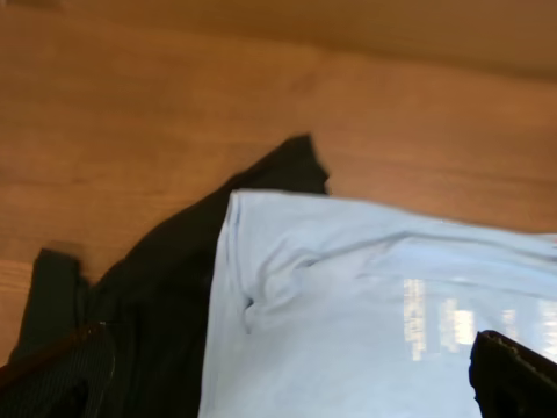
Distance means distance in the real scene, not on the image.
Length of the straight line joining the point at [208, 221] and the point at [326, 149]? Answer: 19 cm
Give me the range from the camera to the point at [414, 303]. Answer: 48 cm
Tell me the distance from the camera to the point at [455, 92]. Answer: 55 cm
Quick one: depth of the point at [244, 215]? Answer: 50 cm
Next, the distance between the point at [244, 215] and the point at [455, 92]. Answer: 36 cm
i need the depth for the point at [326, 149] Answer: 53 cm
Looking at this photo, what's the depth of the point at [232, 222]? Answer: 49 cm
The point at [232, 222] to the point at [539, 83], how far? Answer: 50 cm
